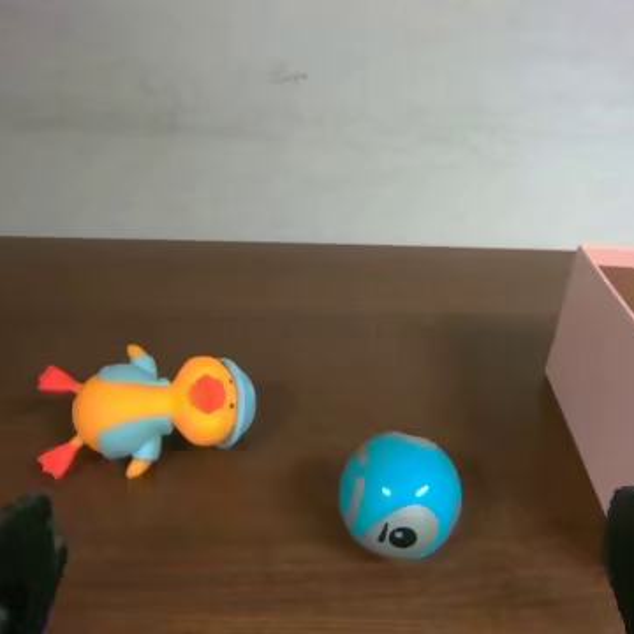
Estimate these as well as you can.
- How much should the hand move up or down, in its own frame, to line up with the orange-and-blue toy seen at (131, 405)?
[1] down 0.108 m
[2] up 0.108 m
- [1] down 0.108 m
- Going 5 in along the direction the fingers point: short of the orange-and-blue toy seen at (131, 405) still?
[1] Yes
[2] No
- [1] Yes
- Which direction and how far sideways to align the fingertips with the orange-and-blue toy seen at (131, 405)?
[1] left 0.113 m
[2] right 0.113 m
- [1] left 0.113 m
